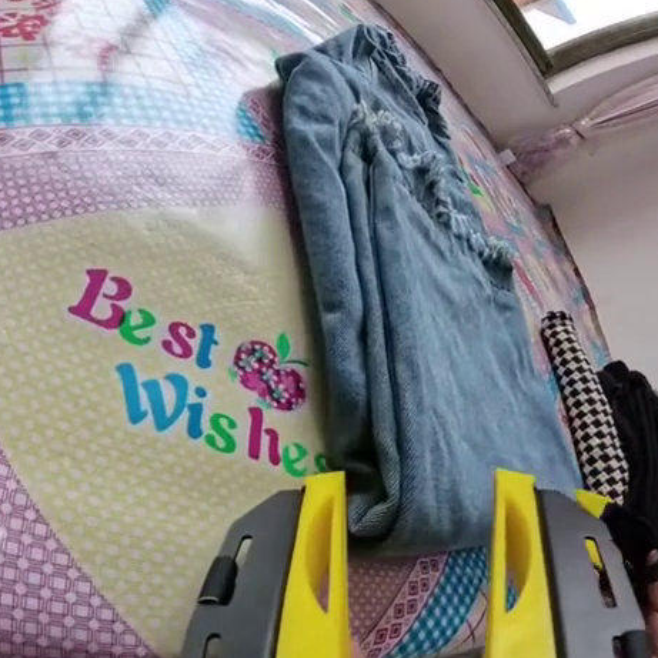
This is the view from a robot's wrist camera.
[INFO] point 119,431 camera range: 12 cm.
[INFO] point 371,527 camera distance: 14 cm.
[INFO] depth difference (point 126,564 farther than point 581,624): 5 cm.
